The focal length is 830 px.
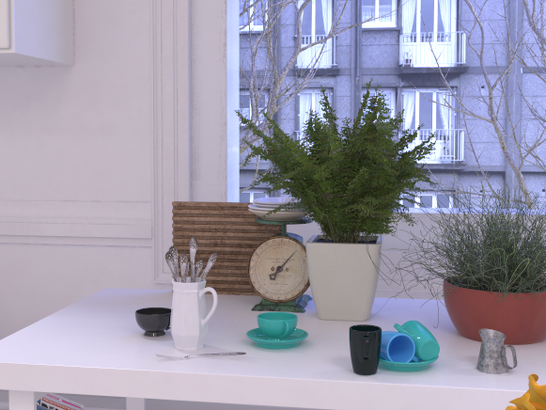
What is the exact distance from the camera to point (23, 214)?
2531 mm

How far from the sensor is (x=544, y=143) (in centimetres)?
550

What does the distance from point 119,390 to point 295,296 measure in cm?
59

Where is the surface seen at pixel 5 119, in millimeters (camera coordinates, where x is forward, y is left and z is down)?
(2527, 821, -261)

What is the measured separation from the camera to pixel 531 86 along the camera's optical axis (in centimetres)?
548

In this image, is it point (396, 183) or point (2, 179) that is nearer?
point (396, 183)

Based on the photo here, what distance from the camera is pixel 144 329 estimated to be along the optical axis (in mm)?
1683

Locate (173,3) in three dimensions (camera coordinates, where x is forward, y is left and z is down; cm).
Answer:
(241, 29, -59)

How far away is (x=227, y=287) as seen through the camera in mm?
2132

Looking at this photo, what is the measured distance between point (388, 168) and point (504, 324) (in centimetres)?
40

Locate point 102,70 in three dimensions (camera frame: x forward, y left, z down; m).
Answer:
(2.47, 0.51, -0.40)

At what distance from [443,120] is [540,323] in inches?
161

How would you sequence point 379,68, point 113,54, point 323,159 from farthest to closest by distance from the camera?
point 379,68, point 113,54, point 323,159

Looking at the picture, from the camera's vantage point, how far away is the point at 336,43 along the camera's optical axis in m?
5.65

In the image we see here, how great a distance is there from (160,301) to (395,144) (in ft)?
2.31

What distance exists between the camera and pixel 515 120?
551 centimetres

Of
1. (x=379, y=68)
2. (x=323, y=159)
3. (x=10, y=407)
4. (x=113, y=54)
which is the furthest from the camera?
(x=379, y=68)

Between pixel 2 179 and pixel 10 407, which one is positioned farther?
pixel 2 179

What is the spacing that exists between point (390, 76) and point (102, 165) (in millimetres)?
3466

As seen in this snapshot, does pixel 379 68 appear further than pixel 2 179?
Yes

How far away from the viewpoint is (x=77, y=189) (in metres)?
2.51

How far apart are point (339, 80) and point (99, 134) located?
3.39 metres

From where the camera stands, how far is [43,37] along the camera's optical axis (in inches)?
89.2
